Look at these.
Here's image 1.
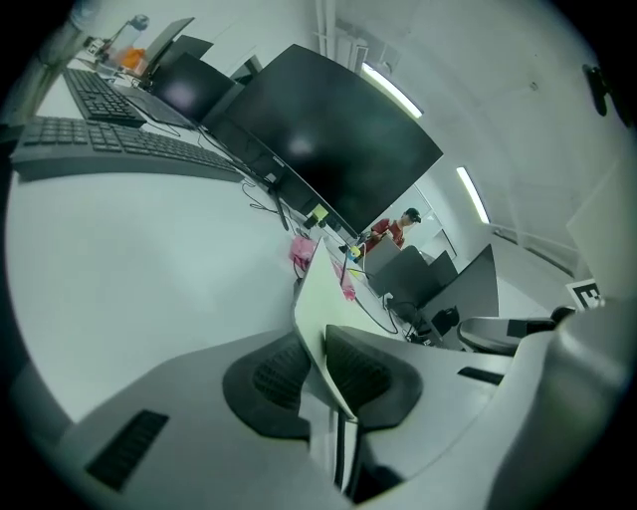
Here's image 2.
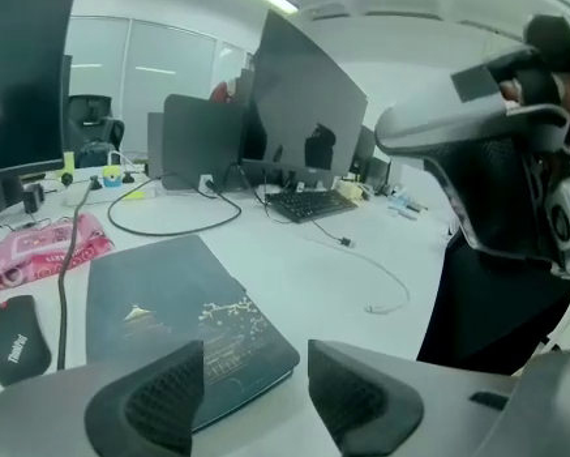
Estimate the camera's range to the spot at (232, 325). 14.7 cm
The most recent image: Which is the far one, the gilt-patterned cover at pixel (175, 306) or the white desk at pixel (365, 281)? The white desk
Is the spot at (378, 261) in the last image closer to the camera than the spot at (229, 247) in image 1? No
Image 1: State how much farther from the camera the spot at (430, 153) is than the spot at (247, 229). 7.7 cm
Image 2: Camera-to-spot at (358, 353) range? 8.5 cm
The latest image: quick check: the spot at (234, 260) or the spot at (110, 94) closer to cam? The spot at (234, 260)
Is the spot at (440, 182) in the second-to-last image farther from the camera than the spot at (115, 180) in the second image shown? Yes
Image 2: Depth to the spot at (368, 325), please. 21.9 cm
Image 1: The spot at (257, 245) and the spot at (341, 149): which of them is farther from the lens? The spot at (341, 149)
